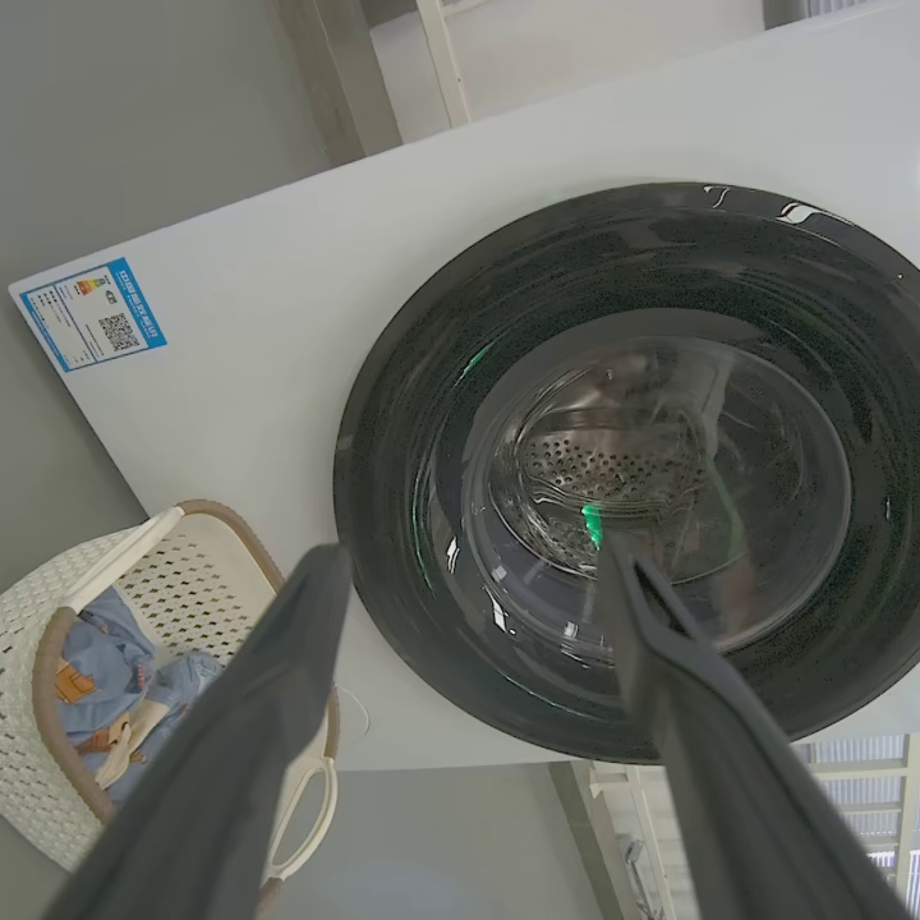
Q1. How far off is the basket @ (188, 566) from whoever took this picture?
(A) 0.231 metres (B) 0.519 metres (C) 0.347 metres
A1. B

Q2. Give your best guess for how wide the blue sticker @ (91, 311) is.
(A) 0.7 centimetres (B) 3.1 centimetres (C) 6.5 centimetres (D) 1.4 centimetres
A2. C

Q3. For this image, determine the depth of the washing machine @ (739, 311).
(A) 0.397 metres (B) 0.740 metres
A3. A

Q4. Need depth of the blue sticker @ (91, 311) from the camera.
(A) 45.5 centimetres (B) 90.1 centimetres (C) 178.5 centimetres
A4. A

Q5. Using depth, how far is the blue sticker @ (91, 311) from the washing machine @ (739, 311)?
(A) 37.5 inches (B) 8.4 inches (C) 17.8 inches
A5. C

